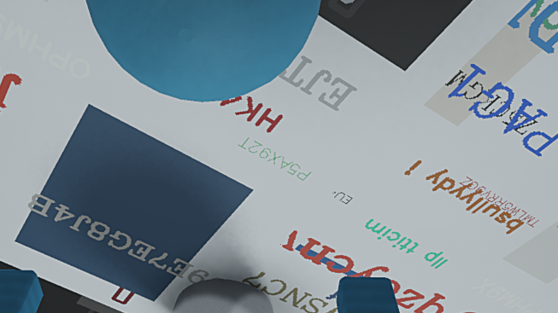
if the hand moves 100 mm straight ahead, does it still fall short of the ball at (203, 2)
Nope
How far must I push the gripper forward so the fingertips line up with the surface at (79, 220)? No need to be exact.
I'd say 125 mm.
In this image, how far are the gripper's fingertips from the surface at (171, 101)? No need to be exact.
About 127 mm from the surface at (171, 101).
left or right of the jaws: the surface at (79, 220)
Should be left.
